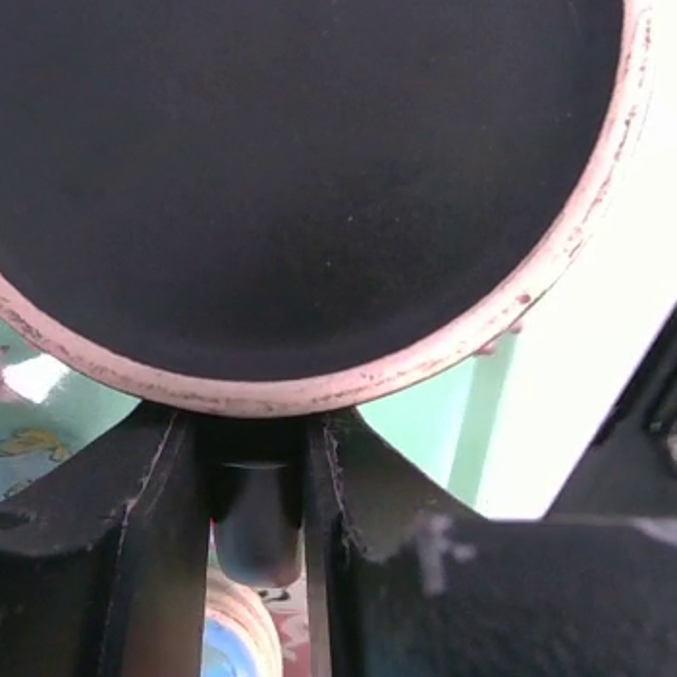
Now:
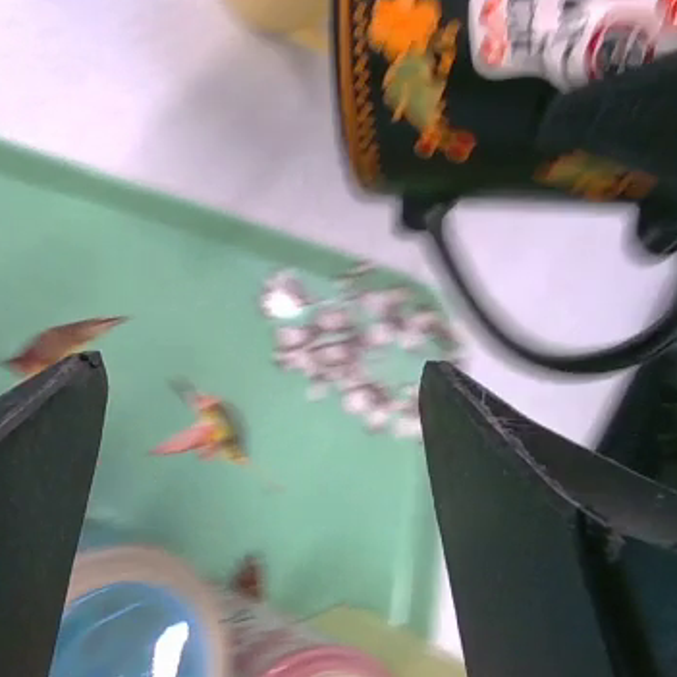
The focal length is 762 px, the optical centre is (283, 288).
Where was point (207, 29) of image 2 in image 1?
out of view
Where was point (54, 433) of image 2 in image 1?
on the gripper
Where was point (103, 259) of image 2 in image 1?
hidden
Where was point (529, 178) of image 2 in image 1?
moved
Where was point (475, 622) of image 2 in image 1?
on the gripper
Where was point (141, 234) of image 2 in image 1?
hidden
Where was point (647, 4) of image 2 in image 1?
out of view
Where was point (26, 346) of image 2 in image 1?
out of view
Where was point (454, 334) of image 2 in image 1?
hidden
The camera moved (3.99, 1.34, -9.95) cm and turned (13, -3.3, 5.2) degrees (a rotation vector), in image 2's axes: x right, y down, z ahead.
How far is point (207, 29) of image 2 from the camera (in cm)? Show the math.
Same point in image 1: out of view, so can't triangulate
Depth ≈ 42.5 cm
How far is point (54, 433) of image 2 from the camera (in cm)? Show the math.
Same point in image 1: it moves with the camera, so can't triangulate
Depth ≈ 12.2 cm
